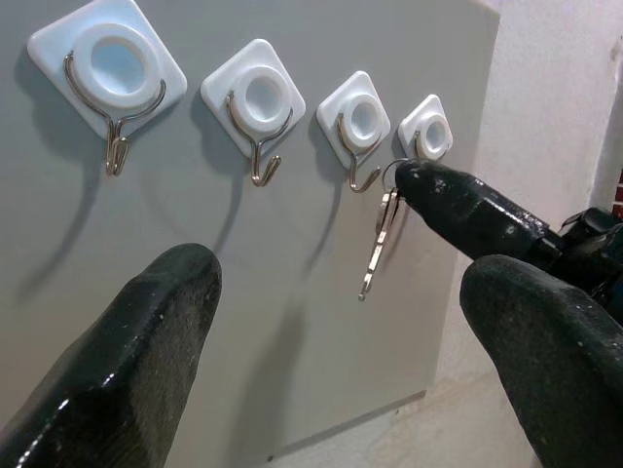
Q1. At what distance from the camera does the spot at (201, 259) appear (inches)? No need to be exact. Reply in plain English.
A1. The spot at (201, 259) sits about 4 inches away.

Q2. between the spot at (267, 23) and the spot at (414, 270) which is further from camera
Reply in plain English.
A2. I think the spot at (414, 270).

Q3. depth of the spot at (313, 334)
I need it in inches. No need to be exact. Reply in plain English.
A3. Approximately 10 inches.

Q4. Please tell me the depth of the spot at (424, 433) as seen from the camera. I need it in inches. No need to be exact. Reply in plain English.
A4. The spot at (424, 433) sits about 14 inches away.

